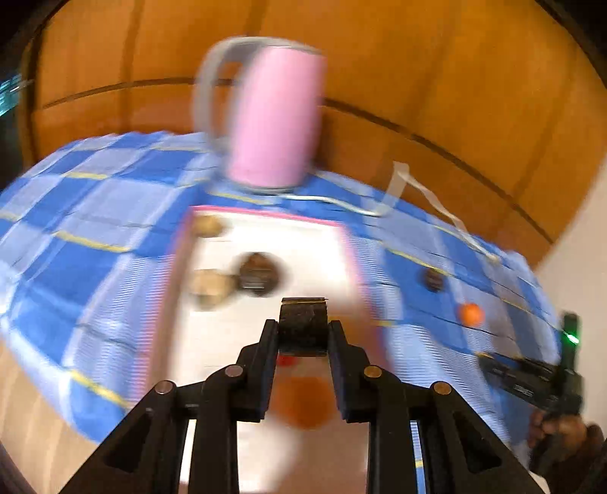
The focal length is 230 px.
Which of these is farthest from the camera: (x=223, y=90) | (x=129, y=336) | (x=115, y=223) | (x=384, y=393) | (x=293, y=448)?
(x=223, y=90)

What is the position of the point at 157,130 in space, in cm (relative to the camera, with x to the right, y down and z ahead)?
(-40.5, -37.7, 48.2)

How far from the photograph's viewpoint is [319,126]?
0.447m

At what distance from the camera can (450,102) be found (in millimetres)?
339

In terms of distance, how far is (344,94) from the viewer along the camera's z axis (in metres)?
0.388

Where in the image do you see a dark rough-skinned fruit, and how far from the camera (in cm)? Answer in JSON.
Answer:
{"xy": [303, 323], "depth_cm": 10.7}

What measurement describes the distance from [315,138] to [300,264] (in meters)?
0.342

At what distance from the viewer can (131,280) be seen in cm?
20.1

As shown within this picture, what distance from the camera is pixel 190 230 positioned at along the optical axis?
0.808ft

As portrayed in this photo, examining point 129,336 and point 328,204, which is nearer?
point 129,336

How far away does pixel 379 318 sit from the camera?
0.817 ft

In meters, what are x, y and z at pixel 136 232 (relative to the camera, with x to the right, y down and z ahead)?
(-0.217, -0.043, 0.249)

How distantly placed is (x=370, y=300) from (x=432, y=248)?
0.243m

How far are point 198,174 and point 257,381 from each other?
36.5 centimetres

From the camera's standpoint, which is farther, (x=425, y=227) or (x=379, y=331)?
(x=425, y=227)

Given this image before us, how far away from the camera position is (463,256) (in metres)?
0.434

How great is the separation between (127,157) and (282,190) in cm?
37.6

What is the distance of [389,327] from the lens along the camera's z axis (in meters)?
0.241
